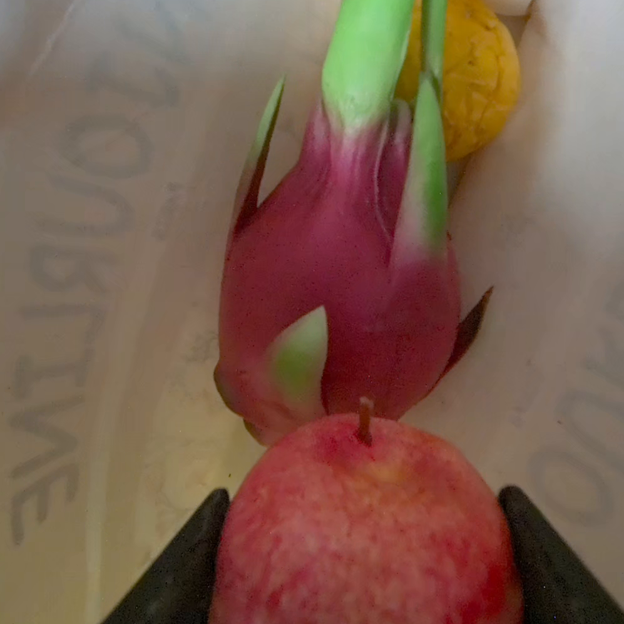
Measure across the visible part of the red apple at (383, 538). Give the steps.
Physical size ≈ 5.1 cm
Edges: (221, 538), (509, 538)
Size in the image = 509 − 221 = 288 px
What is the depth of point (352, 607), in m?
0.061
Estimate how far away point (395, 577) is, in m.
0.063
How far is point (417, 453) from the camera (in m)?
0.082
